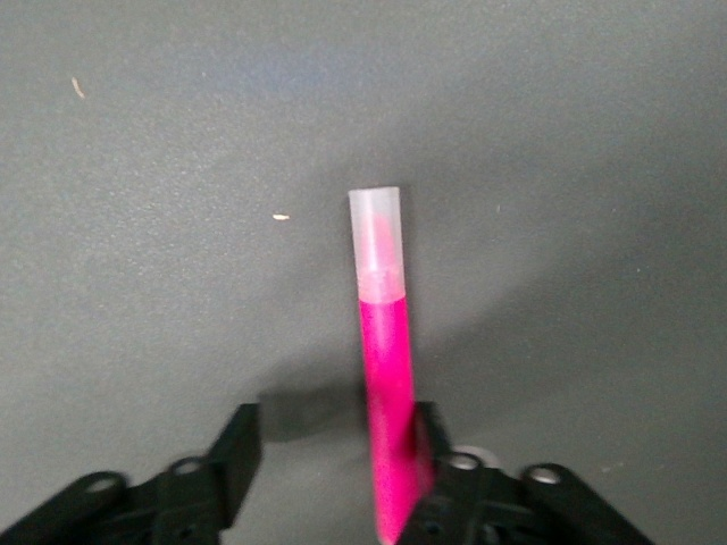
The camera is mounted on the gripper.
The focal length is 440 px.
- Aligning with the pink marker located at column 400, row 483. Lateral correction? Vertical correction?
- 2.2 centimeters to the right, 0.8 centimeters down
